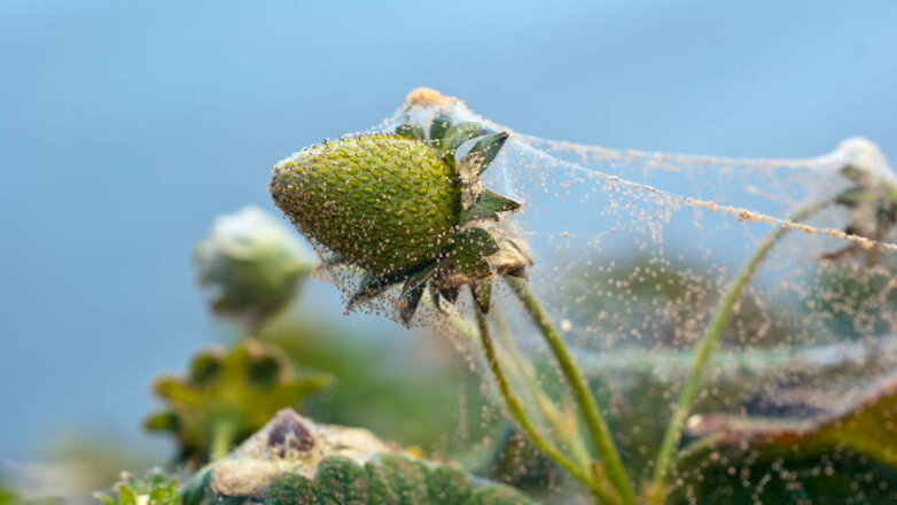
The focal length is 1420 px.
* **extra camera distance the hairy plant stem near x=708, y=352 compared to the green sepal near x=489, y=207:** 37 mm
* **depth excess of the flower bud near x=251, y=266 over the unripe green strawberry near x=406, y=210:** 70 mm
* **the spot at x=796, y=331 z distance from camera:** 174 mm
